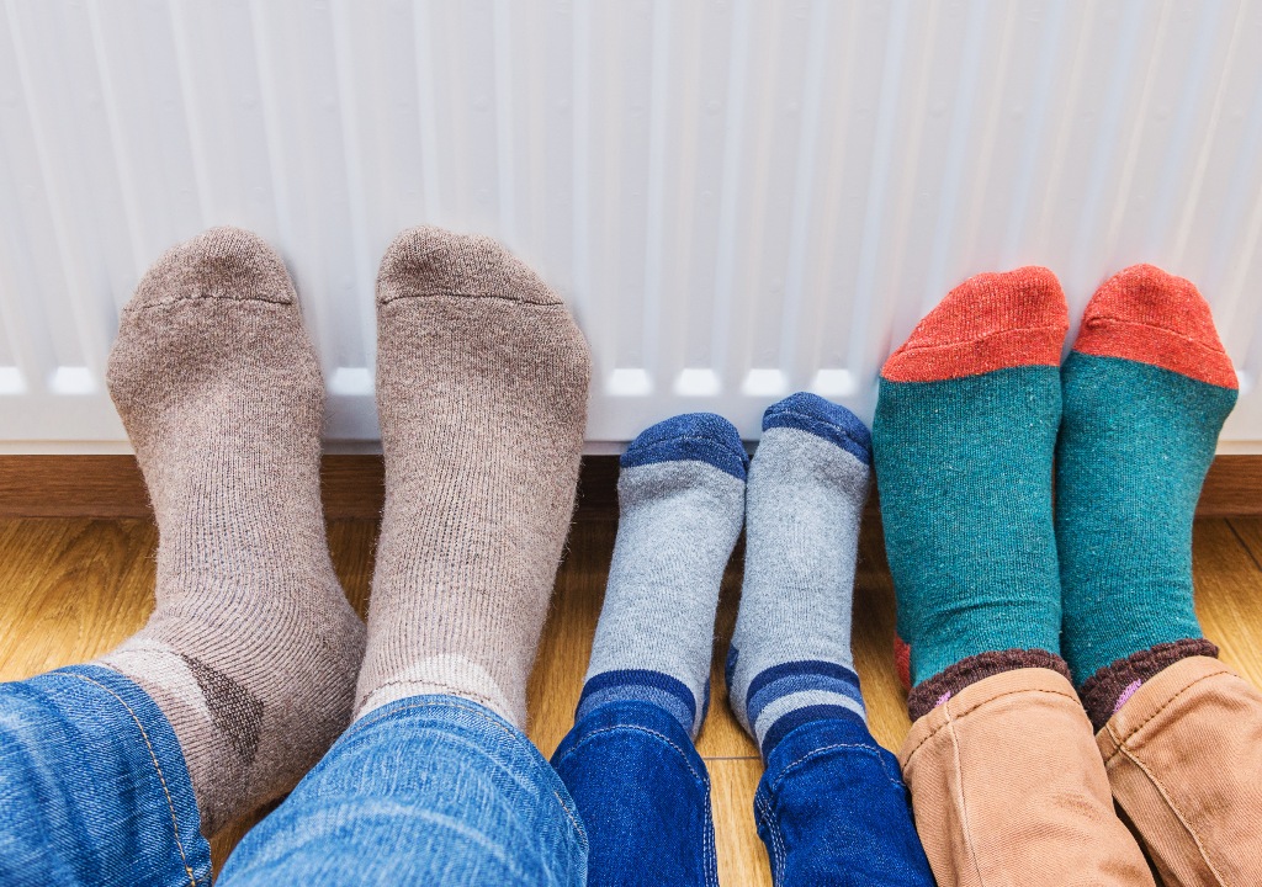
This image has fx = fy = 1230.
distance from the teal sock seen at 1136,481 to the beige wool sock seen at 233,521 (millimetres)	386
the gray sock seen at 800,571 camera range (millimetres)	555
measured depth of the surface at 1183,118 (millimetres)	475
